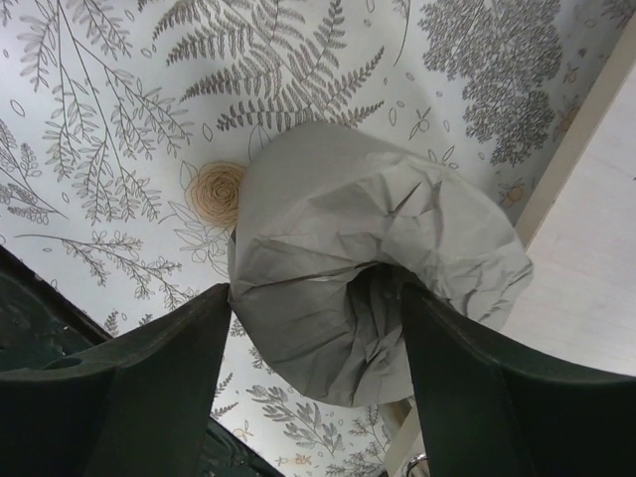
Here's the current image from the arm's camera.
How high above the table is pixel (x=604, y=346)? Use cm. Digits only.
6.5
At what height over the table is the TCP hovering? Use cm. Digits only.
9.7
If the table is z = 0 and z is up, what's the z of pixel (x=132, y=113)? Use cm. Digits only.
0.0
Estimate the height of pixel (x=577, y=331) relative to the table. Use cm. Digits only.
6.5
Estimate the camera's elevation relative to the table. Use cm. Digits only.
22.5
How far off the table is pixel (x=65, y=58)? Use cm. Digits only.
0.0
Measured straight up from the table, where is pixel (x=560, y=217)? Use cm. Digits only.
6.5
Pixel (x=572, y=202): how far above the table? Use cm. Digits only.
6.5
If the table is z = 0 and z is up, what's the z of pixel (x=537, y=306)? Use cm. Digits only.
6.5
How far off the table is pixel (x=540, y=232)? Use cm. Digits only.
6.5
